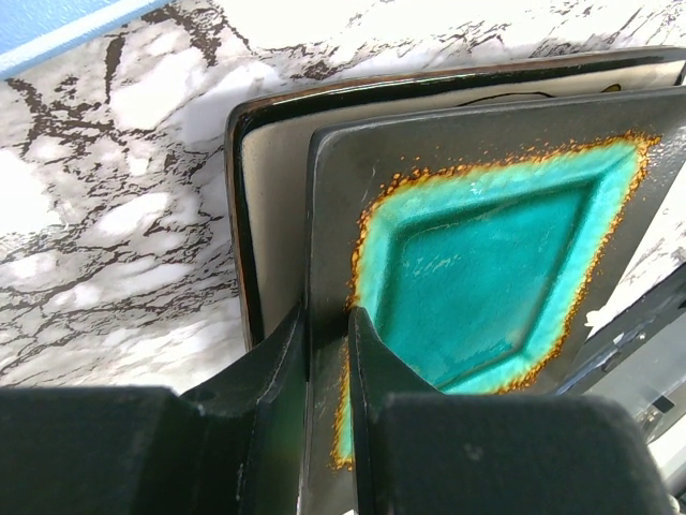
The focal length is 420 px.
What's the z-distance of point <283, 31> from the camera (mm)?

113 mm.

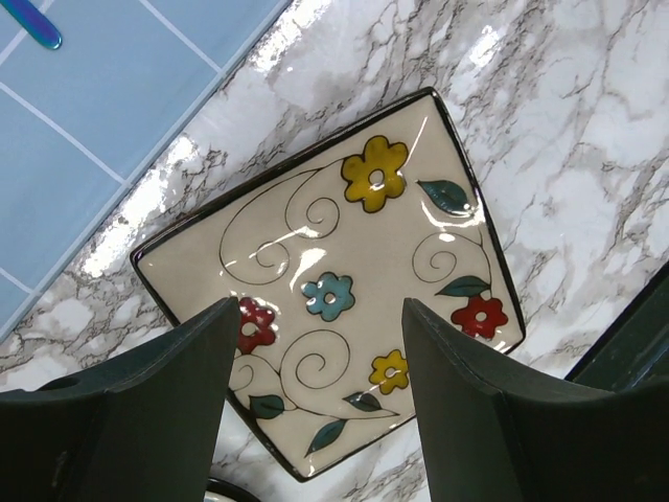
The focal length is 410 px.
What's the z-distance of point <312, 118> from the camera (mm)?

256 mm.

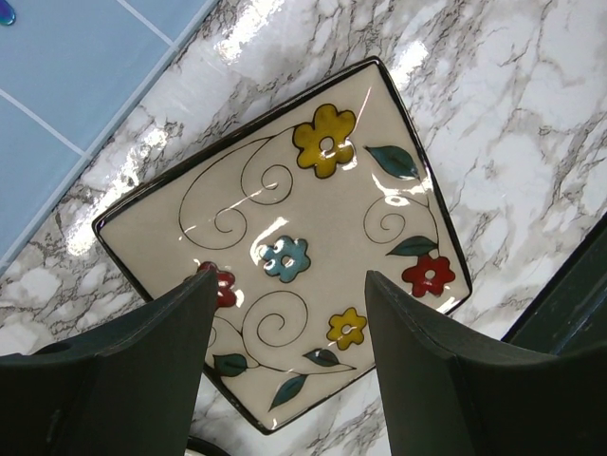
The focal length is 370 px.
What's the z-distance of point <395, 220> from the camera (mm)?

283 mm.

